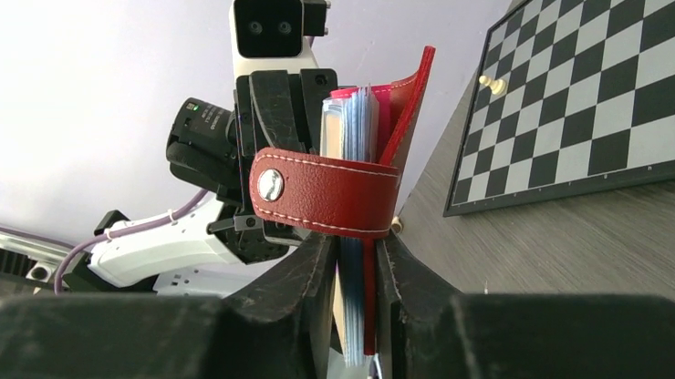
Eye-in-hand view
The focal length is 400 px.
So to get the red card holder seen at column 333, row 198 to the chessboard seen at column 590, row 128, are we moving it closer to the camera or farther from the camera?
farther
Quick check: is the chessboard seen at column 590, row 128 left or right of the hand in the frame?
right
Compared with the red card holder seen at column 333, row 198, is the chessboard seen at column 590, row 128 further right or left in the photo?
right
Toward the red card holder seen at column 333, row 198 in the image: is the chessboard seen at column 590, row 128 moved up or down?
down
